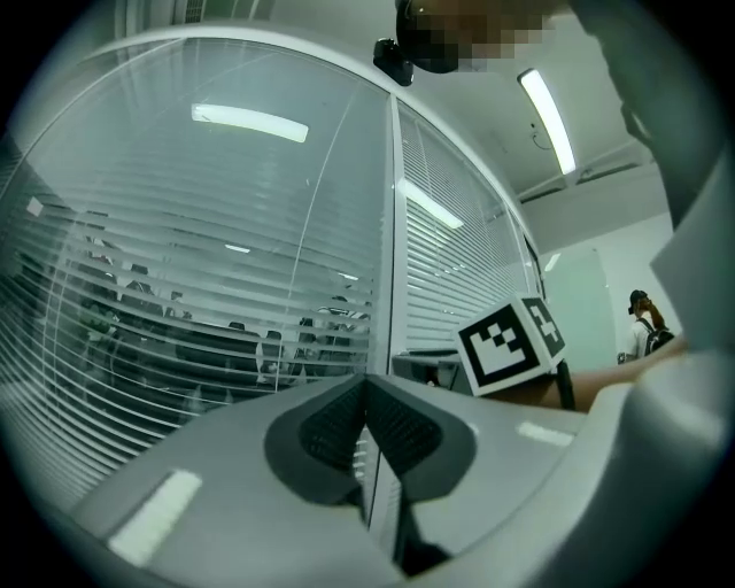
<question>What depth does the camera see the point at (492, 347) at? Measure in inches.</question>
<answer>4.5in</answer>
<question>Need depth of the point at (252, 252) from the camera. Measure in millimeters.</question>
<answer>222mm</answer>
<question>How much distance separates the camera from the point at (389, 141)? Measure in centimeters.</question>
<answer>43.3cm</answer>
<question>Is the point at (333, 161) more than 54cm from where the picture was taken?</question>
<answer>no</answer>
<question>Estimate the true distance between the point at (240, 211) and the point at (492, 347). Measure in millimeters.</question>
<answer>354mm</answer>
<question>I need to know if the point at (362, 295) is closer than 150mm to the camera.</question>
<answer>no</answer>
